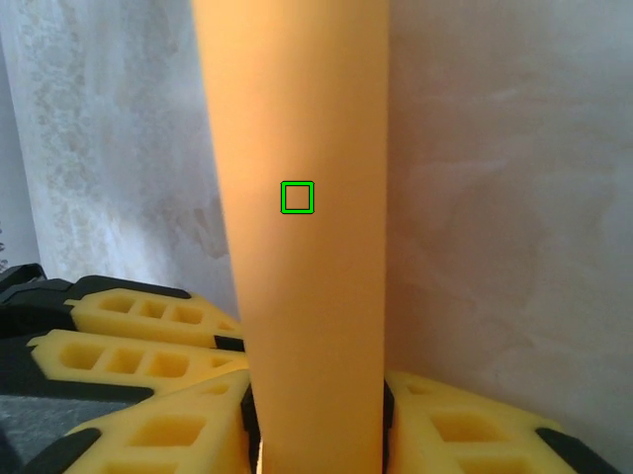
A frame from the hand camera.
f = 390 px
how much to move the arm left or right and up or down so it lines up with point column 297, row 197 Left by 0.004m, up by 0.053m
